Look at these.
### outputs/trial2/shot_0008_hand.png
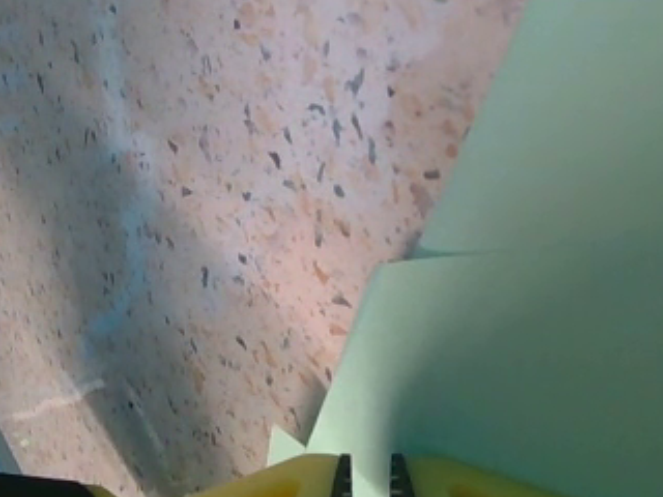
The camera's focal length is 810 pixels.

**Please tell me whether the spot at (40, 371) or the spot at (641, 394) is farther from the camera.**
The spot at (40, 371)

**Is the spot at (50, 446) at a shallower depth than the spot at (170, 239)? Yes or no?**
No

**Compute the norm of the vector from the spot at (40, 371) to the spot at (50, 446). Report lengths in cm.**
About 3.3 cm

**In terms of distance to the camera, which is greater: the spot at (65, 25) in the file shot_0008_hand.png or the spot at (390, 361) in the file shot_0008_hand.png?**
The spot at (65, 25) in the file shot_0008_hand.png

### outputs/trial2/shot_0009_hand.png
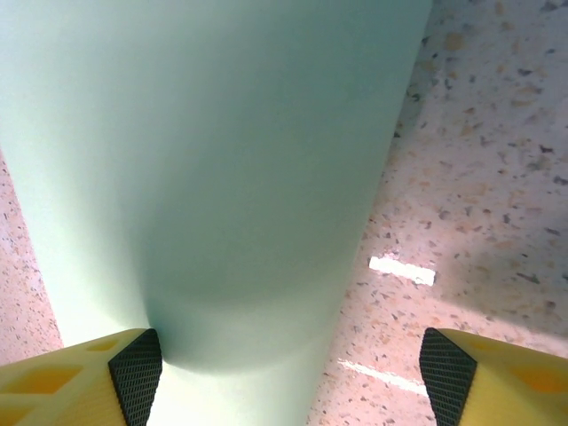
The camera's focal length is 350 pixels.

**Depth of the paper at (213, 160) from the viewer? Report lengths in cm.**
About 7.4 cm

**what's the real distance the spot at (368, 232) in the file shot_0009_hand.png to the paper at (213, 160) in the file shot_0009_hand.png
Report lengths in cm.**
About 5.5 cm

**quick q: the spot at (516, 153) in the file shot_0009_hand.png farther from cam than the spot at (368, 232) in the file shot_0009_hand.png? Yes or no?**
No

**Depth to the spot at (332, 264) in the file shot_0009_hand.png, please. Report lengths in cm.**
About 9.6 cm

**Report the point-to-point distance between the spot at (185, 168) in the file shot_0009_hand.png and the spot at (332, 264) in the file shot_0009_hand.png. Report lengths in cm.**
About 4.7 cm

